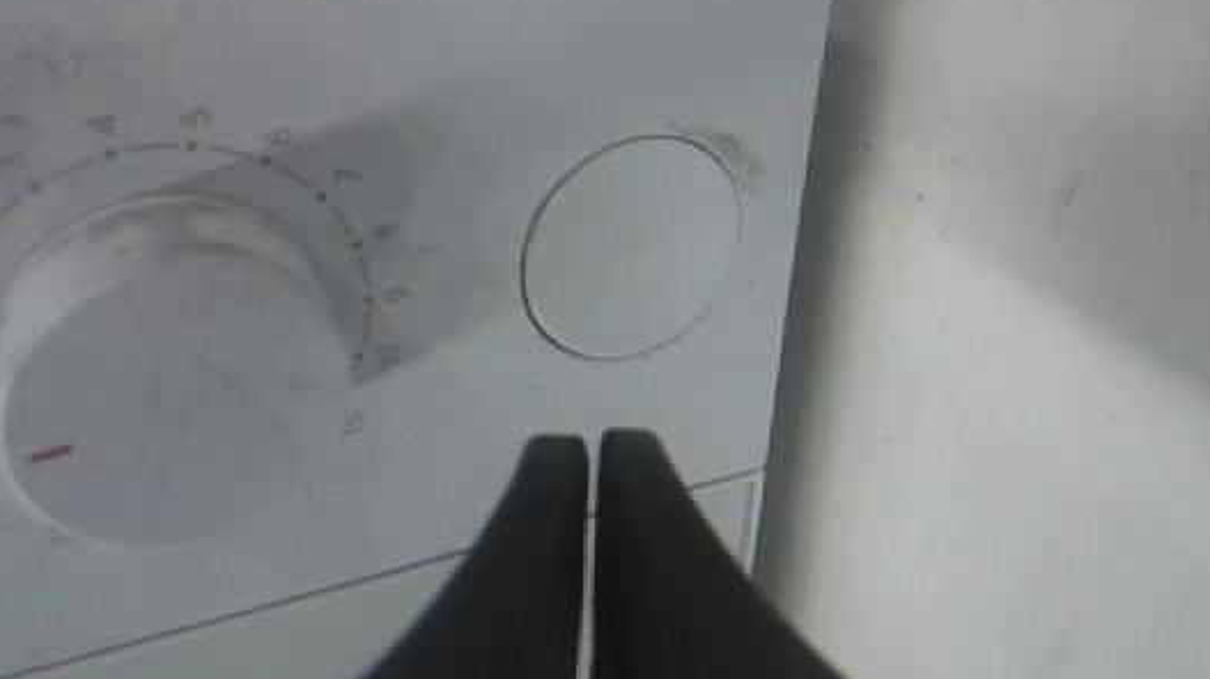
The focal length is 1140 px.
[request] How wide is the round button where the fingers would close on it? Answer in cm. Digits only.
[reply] 3.6
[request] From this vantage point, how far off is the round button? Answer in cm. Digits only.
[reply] 16.4
